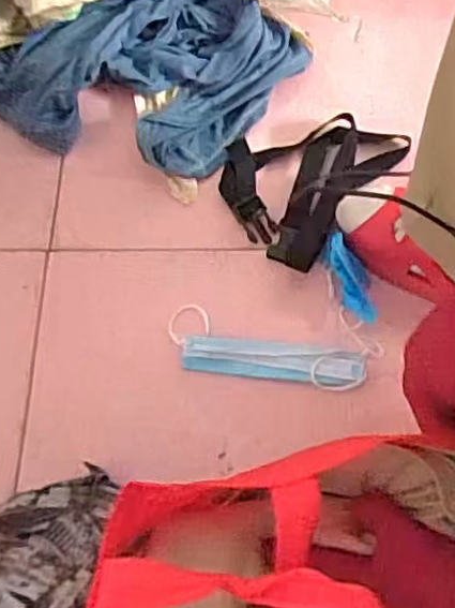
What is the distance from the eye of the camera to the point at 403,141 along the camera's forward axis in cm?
69.4

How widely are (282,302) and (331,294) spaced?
1.95 inches

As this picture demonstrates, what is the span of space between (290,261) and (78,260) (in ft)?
0.699

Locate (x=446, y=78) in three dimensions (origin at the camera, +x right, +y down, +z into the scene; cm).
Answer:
(16.2, -16.6, 47.5)

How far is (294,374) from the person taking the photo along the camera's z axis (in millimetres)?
652

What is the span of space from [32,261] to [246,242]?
0.217 meters

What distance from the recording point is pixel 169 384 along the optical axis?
26.46 inches

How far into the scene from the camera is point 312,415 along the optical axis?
646 mm

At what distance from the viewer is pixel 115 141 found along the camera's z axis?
746mm

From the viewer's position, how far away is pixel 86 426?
0.663 m

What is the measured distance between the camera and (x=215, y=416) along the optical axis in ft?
2.164

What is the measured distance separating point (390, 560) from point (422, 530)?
0.075 feet

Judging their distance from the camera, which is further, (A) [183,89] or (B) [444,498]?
(A) [183,89]

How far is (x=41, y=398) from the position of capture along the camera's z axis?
67.9 cm

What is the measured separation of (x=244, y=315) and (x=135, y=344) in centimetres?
10.9

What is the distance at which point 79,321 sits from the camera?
2.280 feet

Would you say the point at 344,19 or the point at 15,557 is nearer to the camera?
the point at 15,557

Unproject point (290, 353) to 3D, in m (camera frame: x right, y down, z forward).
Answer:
(0.061, 0.046, 0.653)

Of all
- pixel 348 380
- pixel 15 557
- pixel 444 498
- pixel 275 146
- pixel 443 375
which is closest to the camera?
pixel 443 375

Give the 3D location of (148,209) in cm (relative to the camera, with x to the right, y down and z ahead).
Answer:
(-8.1, -9.9, 71.8)

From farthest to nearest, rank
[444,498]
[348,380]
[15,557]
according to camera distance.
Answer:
1. [348,380]
2. [15,557]
3. [444,498]

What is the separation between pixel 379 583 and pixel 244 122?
50.9 cm

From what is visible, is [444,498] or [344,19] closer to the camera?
[444,498]
